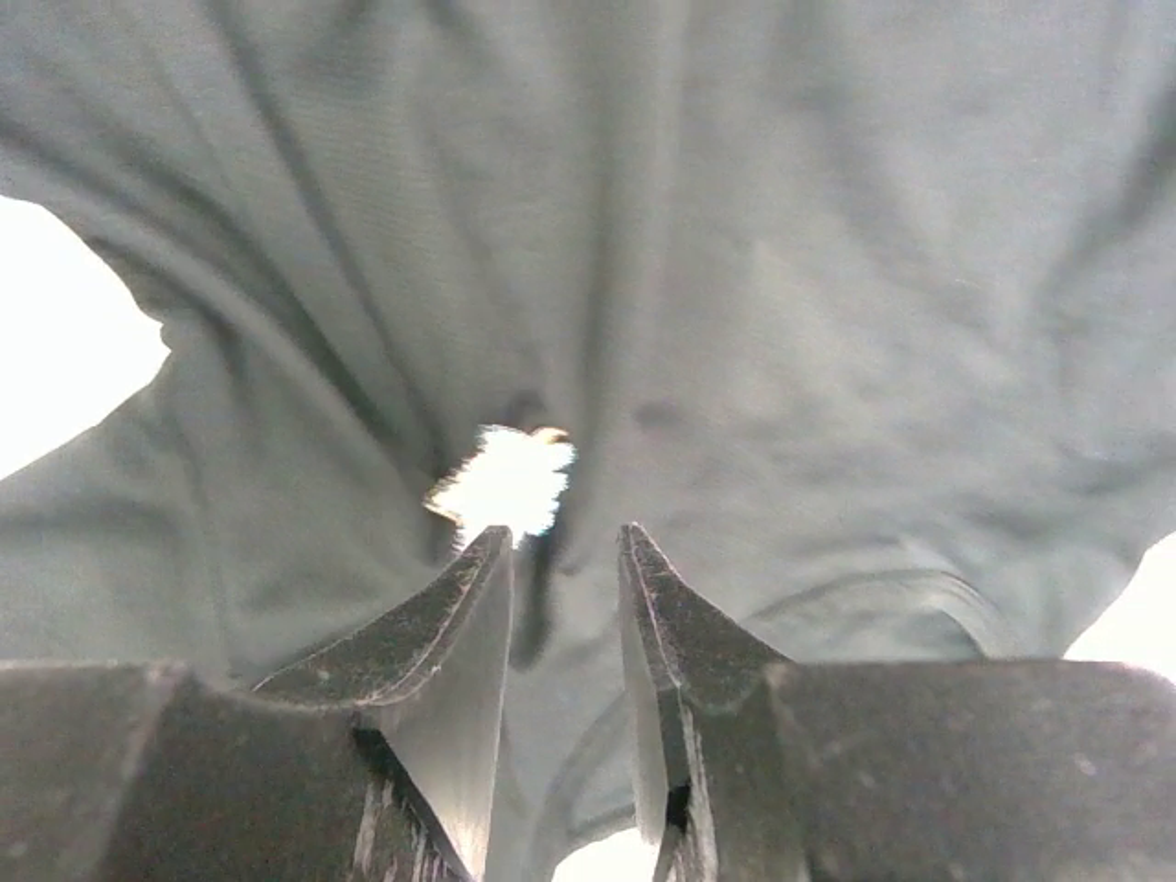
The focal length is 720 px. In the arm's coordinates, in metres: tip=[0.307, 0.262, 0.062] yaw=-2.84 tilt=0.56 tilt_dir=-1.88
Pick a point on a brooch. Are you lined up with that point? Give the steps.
Brooch: at (500, 482)
Going straight down, the gripper lands at: (510, 456)
Error right in the image ≈ -0.003 m
Error up in the image ≈ -0.007 m
Image right, in the arm's axes = (cos(yaw), sin(yaw)) = (cos(-2.84), sin(-2.84)) = (-0.955, -0.297)
Image up, in the arm's axes = (-sin(yaw), cos(yaw)) = (0.297, -0.955)
Move = error right × image right + error up × image up = -0.003 × (-0.955, -0.297) + (-0.007) × (0.297, -0.955) = (0.001, 0.008) m
New position = tip + move = (0.307, 0.262) + (0.001, 0.008) = (0.308, 0.270) m
Length of the move = √(0.001² + 0.008²) = 0.008 m
Lined up (within 0.02 m)? 0.008 < 0.02, so yes
